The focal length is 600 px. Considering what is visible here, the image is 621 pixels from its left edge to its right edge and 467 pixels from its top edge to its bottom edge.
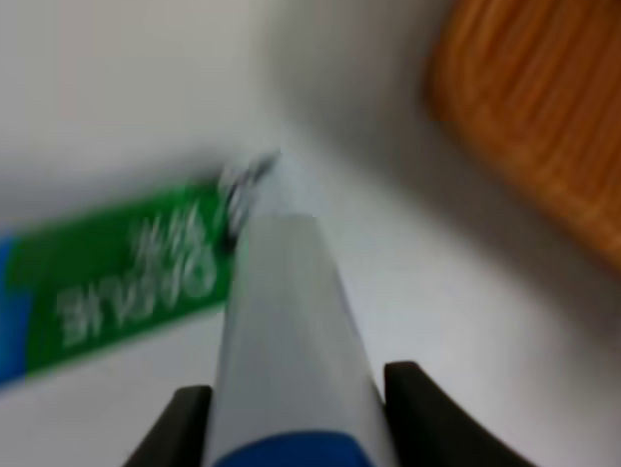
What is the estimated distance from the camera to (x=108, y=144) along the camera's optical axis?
0.771 feet

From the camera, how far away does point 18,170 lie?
22.6 cm

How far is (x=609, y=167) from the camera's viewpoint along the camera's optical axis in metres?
0.31

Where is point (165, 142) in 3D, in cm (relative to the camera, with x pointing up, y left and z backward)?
(3.6, 5.8, -24.2)

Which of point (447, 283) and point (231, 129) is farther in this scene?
point (447, 283)

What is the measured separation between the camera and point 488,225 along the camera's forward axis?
323mm

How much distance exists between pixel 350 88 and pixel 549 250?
151mm

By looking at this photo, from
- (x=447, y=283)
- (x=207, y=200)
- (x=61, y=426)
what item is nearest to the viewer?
(x=207, y=200)

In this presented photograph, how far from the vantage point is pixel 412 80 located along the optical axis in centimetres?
28.6

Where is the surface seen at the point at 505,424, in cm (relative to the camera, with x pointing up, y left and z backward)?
(-10.9, -11.2, -34.7)

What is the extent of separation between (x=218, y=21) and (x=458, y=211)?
15.2 centimetres

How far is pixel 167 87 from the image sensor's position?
0.792 feet

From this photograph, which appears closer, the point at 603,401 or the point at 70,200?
the point at 70,200

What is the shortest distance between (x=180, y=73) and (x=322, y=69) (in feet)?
0.20

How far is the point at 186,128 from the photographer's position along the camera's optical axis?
9.64 inches

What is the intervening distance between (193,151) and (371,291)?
12.5 centimetres

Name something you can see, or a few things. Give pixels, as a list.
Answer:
- bottle [283,324]

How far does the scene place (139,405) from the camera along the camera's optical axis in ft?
0.95
